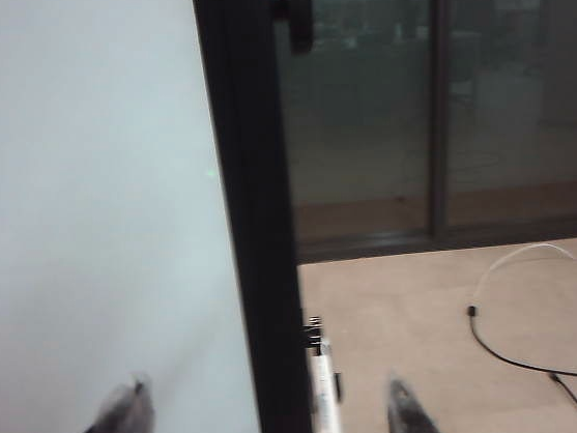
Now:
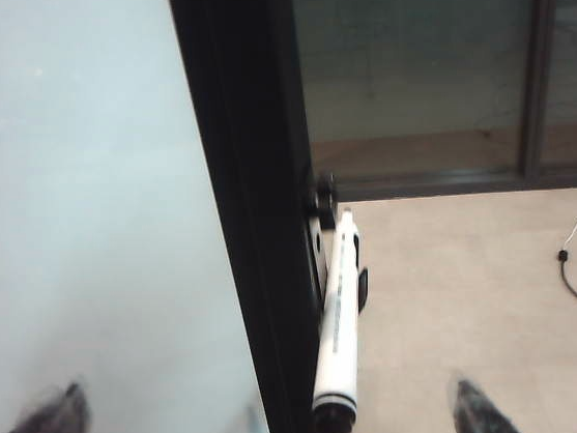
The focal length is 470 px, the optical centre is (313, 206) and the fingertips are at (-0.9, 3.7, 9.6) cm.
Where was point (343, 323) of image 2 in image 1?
[331, 416]
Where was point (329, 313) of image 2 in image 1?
[319, 410]
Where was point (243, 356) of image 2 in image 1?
out of view
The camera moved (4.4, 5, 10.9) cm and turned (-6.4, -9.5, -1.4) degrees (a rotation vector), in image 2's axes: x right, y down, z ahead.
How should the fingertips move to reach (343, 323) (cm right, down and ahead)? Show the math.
Same point in image 1: (331, 416)
Lens distortion: small
Without the rotation = (331, 416) rotated by (6.4, 9.5, 1.4) degrees = (403, 360)
Parallax in x = 403 - 343 = 60 px
Pixels from centre = 403 - 313 = 90 px
Depth = (focal length * move right - pixels from centre * move ahead) / parallax = (470 * 4.4 - 90 * 10.9) / 60 = (2068 - 981) / 60 = 1087 / 60 = 18.1 cm
Right of the camera = (x - centre x) * depth / focal length = (343 - 313) * 18.1 / 470 = 1.2 cm
Down from the camera = (y - centre y) * depth / focal length = (323 - 206) * 18.1 / 470 = 4.5 cm
Offset = (right, down, depth) - fingertips = (1.2, 4.5, 18.1) - (-0.9, 3.7, 9.6) = (2.1, 0.8, 8.5) cm
If I closed now, would that point be between the fingertips? no
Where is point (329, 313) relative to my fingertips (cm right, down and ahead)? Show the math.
Same point in image 1: (319, 410)
Lens distortion: small
Without the rotation = (319, 410) rotated by (6.4, 9.5, 1.4) degrees = (392, 354)
Parallax in x = 392 - 329 = 63 px
Pixels from centre = 392 - 313 = 79 px
Depth = (focal length * move right - pixels from centre * move ahead) / parallax = (470 * 4.4 - 79 * 10.9) / 63 = (2068 - 861.1) / 63 = 1206.9 / 63 = 19.2 cm
Right of the camera = (x - centre x) * depth / focal length = (329 - 313) * 19.2 / 470 = 0.7 cm
Down from the camera = (y - centre y) * depth / focal length = (313 - 206) * 19.2 / 470 = 4.4 cm
Offset = (right, down, depth) - fingertips = (0.7, 4.4, 19.2) - (-0.9, 3.7, 9.6) = (1.6, 0.7, 9.6) cm
If I closed now, would that point be between the fingertips? no
